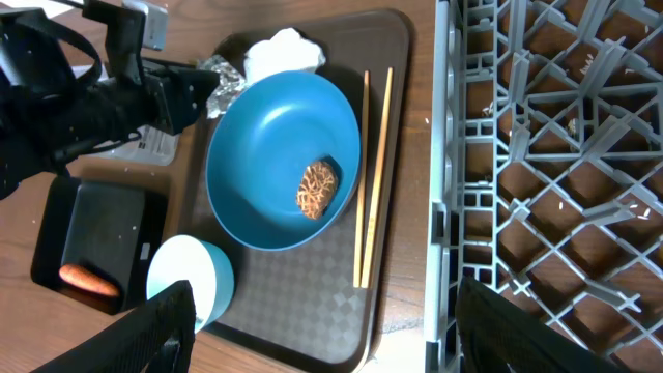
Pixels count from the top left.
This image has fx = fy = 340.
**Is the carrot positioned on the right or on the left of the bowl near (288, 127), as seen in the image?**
Left

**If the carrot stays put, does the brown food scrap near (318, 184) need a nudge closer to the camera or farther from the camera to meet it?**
Farther

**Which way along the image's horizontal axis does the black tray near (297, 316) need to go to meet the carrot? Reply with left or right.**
Left

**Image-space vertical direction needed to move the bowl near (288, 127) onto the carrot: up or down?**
Down

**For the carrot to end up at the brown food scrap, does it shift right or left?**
Right

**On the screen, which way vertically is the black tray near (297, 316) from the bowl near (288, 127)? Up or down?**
Down

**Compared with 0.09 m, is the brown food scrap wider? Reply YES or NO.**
NO

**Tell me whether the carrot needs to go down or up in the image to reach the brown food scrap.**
Up

